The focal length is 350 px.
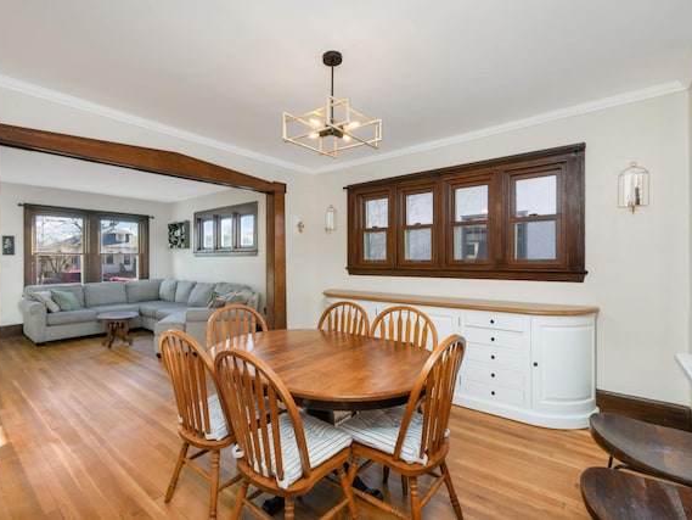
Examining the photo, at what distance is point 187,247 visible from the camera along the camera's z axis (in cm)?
727

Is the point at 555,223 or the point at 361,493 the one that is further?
the point at 555,223

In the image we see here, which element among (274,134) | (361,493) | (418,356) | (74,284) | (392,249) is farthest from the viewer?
(74,284)

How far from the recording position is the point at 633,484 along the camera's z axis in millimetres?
1243

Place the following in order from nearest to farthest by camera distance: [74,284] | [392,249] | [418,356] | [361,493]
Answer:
1. [361,493]
2. [418,356]
3. [392,249]
4. [74,284]

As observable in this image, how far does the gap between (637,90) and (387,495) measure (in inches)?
133

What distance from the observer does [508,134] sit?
11.2ft

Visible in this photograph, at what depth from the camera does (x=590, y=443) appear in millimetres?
2618

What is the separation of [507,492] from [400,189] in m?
2.99

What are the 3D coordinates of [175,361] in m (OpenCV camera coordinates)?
(-0.86, 0.51, 1.75)

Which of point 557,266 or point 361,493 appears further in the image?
point 557,266

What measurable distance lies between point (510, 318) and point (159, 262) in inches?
282

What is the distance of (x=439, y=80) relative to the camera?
8.44ft

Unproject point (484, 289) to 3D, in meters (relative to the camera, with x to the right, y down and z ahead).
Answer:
(1.36, 0.29, 3.54)

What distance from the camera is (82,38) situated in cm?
199

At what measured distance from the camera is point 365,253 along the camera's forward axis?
4465 mm

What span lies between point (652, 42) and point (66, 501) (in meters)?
4.28

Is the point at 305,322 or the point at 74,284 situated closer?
the point at 305,322

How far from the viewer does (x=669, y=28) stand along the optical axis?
6.76 feet

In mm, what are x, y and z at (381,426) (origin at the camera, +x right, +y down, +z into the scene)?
(174, 836, 1785)

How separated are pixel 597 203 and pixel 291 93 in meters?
2.62

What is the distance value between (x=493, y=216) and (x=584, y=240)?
77 centimetres

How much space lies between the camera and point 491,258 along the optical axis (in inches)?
137
